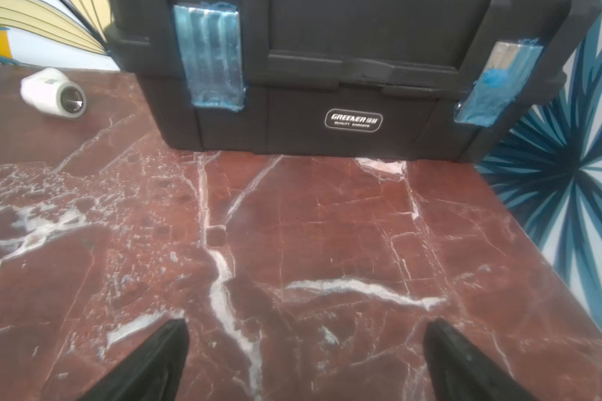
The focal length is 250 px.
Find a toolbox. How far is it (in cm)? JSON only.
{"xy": [340, 64], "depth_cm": 21.4}
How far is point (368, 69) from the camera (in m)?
0.219
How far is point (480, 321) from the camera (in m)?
0.200
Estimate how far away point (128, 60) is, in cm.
19.8
